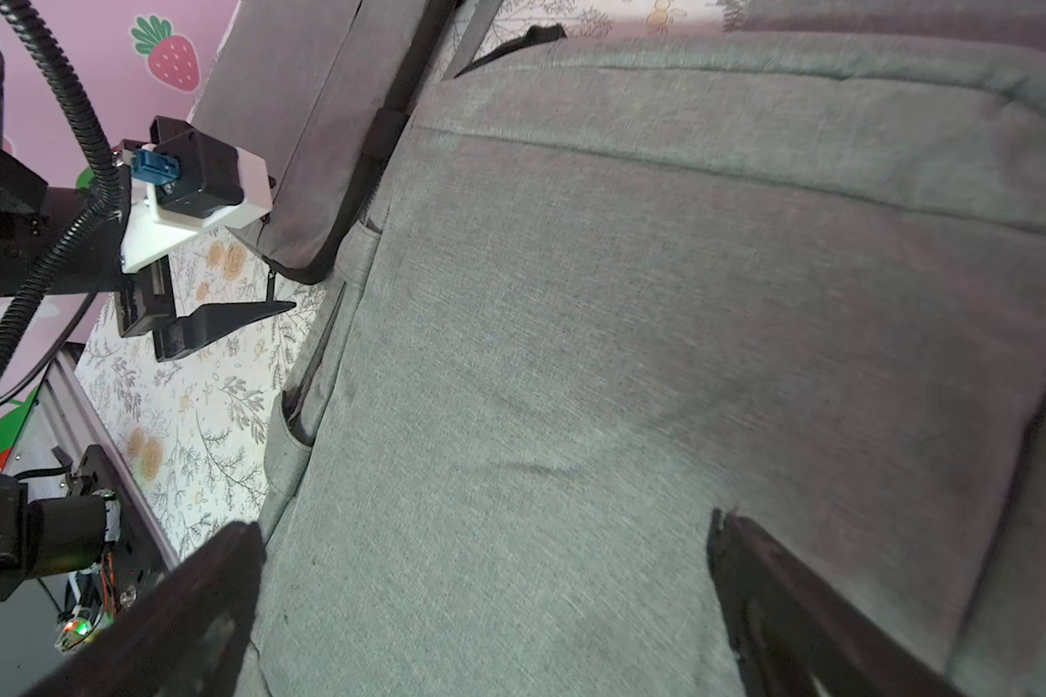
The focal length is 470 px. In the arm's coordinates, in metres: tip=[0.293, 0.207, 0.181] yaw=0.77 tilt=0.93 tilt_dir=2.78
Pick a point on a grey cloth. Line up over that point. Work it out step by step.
Grey cloth: pixel (767, 275)
Where the gripper would land: (612, 519)
Gap right in the image ≈ 0.060 m
Gap up in the image ≈ 0.074 m
Image right, in the arm's axes = (cos(yaw), sin(yaw)) = (cos(0.77), sin(0.77)) = (0.718, 0.696)
Image up, in the arm's axes = (-sin(yaw), cos(yaw)) = (-0.696, 0.718)
Move = gap right × image right + gap up × image up = 0.060 × (0.718, 0.696) + 0.074 × (-0.696, 0.718) = (-0.008, 0.095) m
Goal = tip + move = (0.293, 0.207) + (-0.008, 0.095) = (0.285, 0.302) m
Distance to move = √((-0.008)² + 0.095²) = 0.095 m
Lined up to begin with (within 0.02 m)? 0.095 ≥ 0.02, so no
